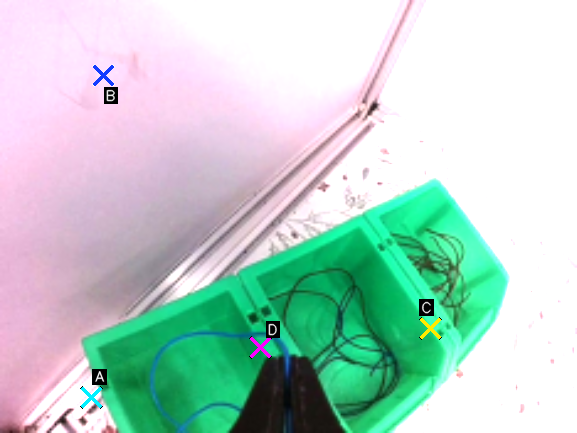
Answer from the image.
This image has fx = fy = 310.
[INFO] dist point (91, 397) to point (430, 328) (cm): 31
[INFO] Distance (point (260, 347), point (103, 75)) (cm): 18
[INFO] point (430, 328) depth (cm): 22
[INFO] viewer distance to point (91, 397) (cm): 21
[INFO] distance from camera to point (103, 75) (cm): 12
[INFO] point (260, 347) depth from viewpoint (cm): 19
